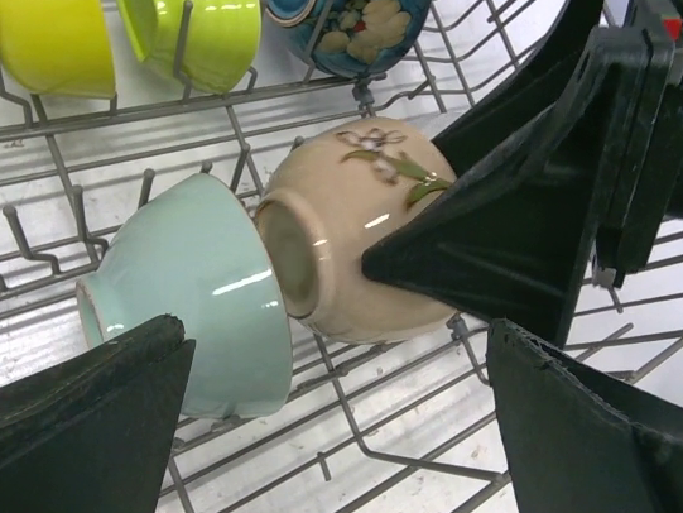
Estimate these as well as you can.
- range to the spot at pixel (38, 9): 23.3 cm
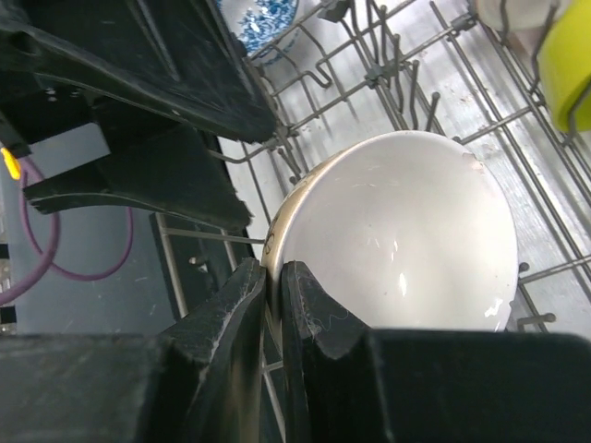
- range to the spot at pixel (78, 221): 60.9 cm
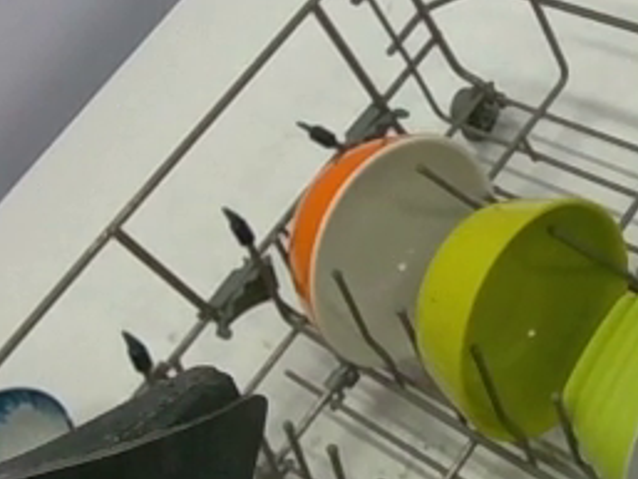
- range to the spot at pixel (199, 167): 77.3 cm
